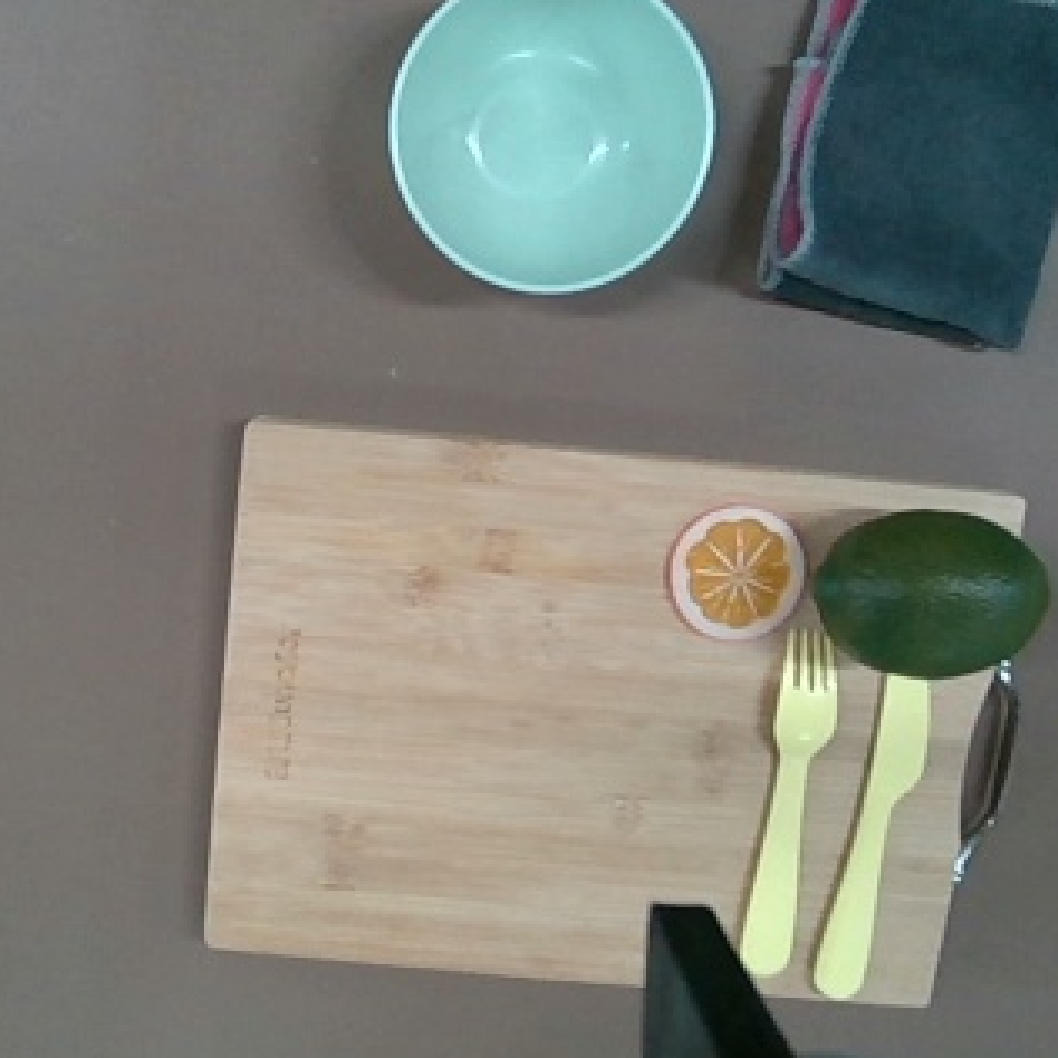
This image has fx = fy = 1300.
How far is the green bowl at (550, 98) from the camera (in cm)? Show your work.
Physical size ≈ 12.1 cm
Edges: (434, 243), (668, 9)
Size in the image = sqrt((668 - 434)^2 + (243 - 9)^2) = 331 px
Distance from the camera = focal length * physical size / size in the image = 1300 * 12.1 / 331 = 47.5 cm
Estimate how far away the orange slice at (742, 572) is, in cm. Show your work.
Physical size ≈ 5.6 cm
Edges: (671, 572), (805, 572)
Size in the image = 805 - 671 = 134 px
Distance from the camera = focal length * physical size / size in the image = 1300 * 5.6 / 134 = 54.3 cm
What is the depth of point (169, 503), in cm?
55.5
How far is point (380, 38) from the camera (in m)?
0.52
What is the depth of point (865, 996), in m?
0.58
